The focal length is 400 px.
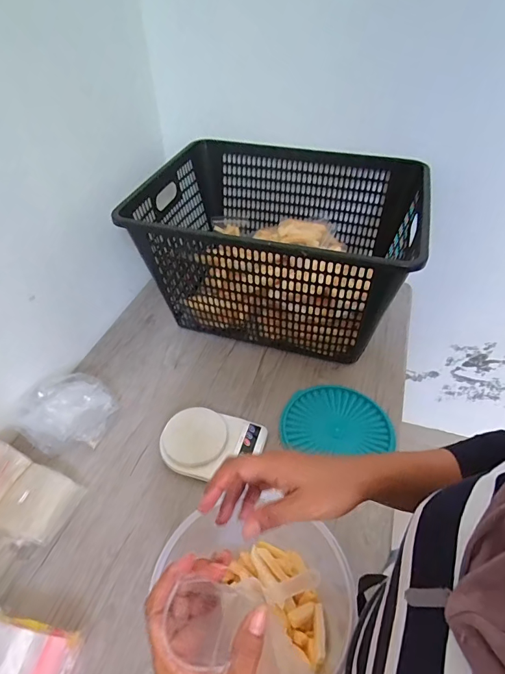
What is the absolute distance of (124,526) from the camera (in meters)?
0.637

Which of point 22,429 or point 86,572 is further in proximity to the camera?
point 22,429

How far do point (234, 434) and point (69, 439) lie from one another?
0.949 feet

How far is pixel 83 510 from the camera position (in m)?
0.645

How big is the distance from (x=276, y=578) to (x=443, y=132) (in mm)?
798

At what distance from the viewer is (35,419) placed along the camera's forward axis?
0.687 m

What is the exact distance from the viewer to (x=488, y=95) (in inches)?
22.08

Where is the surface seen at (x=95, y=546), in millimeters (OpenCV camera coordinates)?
(-245, 326, 617)

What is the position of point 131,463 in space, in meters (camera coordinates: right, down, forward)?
(-0.218, 0.229, 0.715)

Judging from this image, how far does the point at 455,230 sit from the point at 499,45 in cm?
56.8

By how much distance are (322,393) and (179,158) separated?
61.8cm

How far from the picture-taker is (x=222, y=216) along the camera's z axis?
104.6 centimetres

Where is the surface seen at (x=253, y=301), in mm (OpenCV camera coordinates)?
(2, -68, 768)

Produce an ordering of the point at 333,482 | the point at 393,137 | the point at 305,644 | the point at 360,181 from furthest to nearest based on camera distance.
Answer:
1. the point at 360,181
2. the point at 393,137
3. the point at 305,644
4. the point at 333,482

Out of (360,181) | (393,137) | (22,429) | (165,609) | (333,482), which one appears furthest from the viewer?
(360,181)

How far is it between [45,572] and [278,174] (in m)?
0.906

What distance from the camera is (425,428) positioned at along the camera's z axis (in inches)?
57.14

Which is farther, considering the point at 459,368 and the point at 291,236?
the point at 459,368

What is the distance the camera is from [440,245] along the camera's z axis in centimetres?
97.4

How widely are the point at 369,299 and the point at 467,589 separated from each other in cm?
51.6

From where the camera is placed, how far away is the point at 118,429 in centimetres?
76.2

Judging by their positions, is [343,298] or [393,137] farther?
[393,137]

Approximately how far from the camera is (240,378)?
83.5cm
